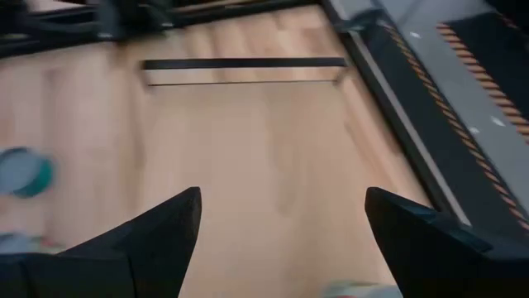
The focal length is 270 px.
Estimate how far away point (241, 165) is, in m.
0.246
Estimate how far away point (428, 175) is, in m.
0.402
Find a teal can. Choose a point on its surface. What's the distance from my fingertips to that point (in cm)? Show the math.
Where the fingertips would meet: at (288, 196), depth ≈ 10.9 cm
Teal can: at (26, 166), depth ≈ 35.3 cm
Forward = object depth - fingertip depth = 35.3 - 10.9 = 24.4 cm
Right of the fingertips ≈ -32.3 cm
Down from the fingertips ≈ 0.3 cm
Total distance = √(forward² + right² + down²) = √(24.4² + (-32.3)² + 0.3²) = 40.5 cm
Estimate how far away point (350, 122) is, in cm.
44.5
